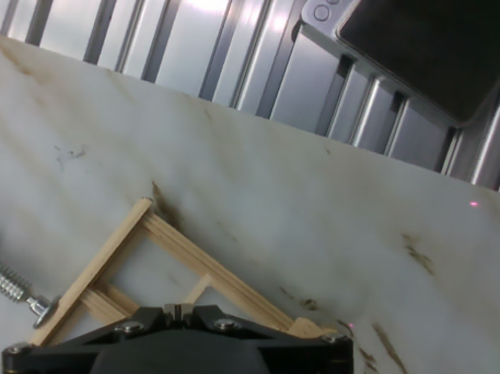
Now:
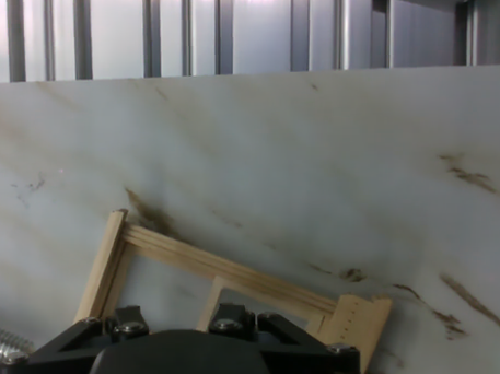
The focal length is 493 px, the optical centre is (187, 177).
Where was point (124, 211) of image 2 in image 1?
[151, 200]
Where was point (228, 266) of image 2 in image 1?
[219, 270]
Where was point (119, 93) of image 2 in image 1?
[174, 103]
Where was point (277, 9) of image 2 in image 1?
[320, 82]
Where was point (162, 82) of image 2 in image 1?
[211, 106]
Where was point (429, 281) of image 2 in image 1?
[364, 325]
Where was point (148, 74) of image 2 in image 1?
[201, 96]
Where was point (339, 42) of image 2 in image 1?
[358, 124]
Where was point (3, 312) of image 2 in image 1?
[11, 251]
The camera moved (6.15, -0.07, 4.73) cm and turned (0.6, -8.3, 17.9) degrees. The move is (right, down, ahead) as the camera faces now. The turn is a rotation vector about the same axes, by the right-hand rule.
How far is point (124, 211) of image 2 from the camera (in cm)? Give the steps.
Match in image 1: (151, 200)
Lens distortion: small
Without the rotation = (151, 200) rotated by (-0.6, 8.3, -17.9) degrees = (231, 204)
Shift in x = 231 - 124 = 107 px
Pixels from centre = 231 - 187 = 44 px
Depth = (focal length * move right - pixels from centre * move ahead) / shift = (493 * 6.15 - 44 * 4.73) / 107 = (3031.95 - 208.12) / 107 = 2823.83 / 107 = 26.4 cm
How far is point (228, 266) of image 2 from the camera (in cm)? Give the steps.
Match in image 1: (219, 270)
Lens distortion: small
Without the rotation = (219, 270) rotated by (-0.6, 8.3, -17.9) degrees = (320, 252)
Shift in x = 320 - 228 = 92 px
Pixels from centre = 320 - 187 = 133 px
Depth = (focal length * move right - pixels from centre * move ahead) / shift = (493 * 6.15 - 133 * 4.73) / 92 = (3031.95 - 629.09) / 92 = 2402.86 / 92 = 26.1 cm
